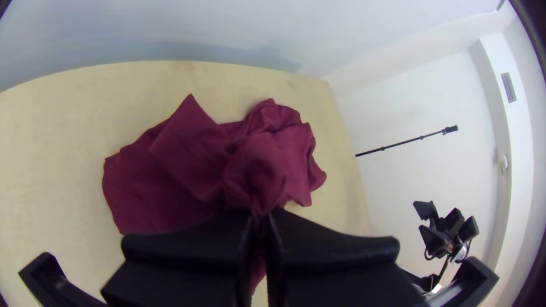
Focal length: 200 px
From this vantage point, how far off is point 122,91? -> About 215 millimeters
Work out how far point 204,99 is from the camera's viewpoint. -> About 311 millimeters
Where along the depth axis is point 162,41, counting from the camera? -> About 356 millimeters
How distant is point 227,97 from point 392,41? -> About 926 millimeters
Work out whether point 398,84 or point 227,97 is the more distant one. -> Point 398,84
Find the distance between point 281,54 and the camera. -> About 631 millimeters
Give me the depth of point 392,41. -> About 682 millimeters
